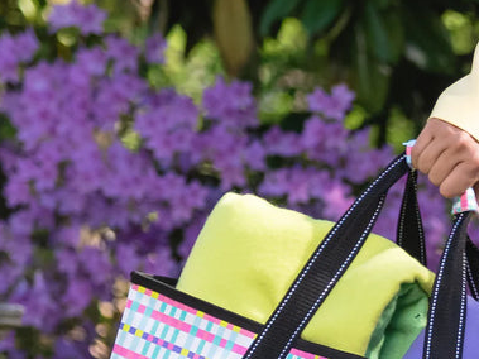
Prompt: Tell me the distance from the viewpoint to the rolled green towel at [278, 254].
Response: around 193 cm

